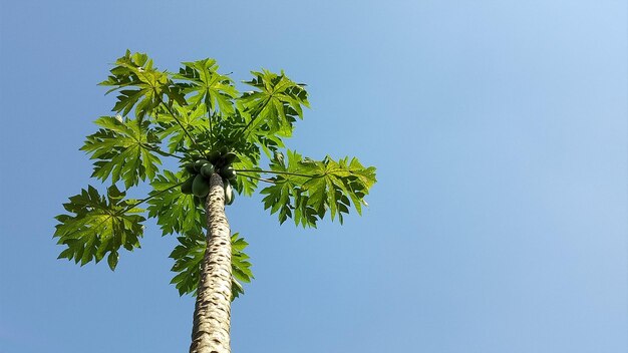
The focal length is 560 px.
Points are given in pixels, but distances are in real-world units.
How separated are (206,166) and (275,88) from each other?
1.23 m

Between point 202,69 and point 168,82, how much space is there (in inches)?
26.0

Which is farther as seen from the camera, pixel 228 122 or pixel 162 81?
pixel 228 122

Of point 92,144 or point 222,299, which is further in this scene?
point 92,144

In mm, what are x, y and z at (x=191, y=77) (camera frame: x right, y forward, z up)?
(-1384, 6285, 1113)

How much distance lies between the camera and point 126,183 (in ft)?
21.5

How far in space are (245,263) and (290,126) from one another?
5.80 ft

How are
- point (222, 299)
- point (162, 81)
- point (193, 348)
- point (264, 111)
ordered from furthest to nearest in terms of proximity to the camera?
point (264, 111) → point (162, 81) → point (222, 299) → point (193, 348)

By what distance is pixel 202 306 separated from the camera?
152 inches

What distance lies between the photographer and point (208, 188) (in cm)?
616

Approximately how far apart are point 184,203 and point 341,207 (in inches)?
81.3

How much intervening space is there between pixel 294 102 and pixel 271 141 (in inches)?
33.1

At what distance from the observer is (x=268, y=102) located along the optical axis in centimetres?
669

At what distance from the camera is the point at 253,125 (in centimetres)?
693

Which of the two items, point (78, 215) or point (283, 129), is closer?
point (78, 215)

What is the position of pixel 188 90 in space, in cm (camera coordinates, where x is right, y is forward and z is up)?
(-144, 637, 98)

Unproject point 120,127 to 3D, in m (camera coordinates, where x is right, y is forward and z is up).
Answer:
(-2.13, 6.14, 0.54)

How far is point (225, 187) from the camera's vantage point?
6.36 meters

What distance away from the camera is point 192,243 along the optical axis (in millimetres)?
6562

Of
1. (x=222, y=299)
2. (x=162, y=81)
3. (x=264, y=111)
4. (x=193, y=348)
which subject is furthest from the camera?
(x=264, y=111)

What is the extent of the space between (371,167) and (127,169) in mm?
2849

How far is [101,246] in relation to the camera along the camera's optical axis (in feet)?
20.3

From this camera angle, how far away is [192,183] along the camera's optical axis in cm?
634
